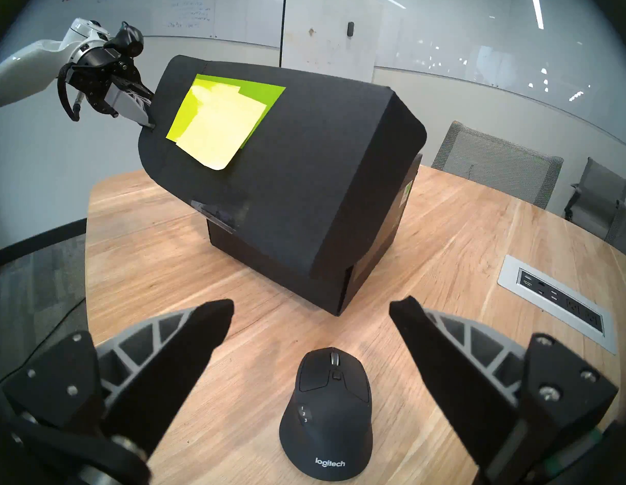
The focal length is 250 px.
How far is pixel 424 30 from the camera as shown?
6.651ft

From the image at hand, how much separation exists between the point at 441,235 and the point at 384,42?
9.391ft

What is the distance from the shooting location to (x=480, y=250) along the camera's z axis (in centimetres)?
44.1

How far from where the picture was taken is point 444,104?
2.20 meters

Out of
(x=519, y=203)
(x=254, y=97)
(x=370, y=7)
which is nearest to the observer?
(x=254, y=97)

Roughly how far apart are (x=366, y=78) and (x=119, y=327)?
288.4 cm

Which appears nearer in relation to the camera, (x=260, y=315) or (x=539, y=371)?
(x=539, y=371)

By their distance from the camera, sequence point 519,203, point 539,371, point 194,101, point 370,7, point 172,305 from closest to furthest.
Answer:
1. point 539,371
2. point 194,101
3. point 172,305
4. point 519,203
5. point 370,7

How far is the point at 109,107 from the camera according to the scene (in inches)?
10.79

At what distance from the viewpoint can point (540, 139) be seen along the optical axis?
1734 mm

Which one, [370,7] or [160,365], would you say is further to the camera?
[370,7]

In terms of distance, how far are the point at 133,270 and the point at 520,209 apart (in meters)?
0.95

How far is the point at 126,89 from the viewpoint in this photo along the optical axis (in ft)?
0.85

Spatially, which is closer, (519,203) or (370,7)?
(519,203)

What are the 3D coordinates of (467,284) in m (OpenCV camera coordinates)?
(0.232, 0.063, 0.357)

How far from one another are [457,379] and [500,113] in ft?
8.86

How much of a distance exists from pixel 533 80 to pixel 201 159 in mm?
2675

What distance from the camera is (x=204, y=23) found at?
55.90 inches

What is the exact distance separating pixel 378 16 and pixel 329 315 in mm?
2935

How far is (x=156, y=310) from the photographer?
0.857 ft

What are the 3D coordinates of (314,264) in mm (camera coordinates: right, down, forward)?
(1, 16, 175)

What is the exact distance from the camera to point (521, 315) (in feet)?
1.01

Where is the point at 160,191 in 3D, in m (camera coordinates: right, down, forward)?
(-0.329, -0.109, 0.505)
